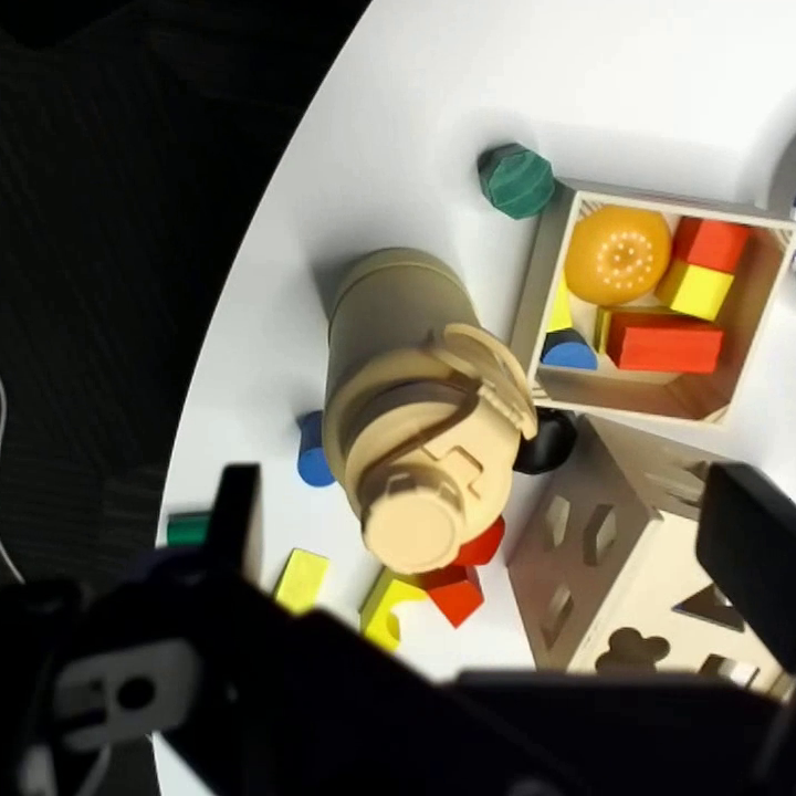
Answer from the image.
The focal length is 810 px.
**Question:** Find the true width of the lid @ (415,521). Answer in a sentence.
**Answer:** The width of the lid @ (415,521) is 40 mm.

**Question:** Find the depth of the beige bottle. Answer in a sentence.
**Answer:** Measured from the camera, the beige bottle is 324 mm away.

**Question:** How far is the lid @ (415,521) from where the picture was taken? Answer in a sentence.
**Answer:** The lid @ (415,521) is at a depth of 310 mm.

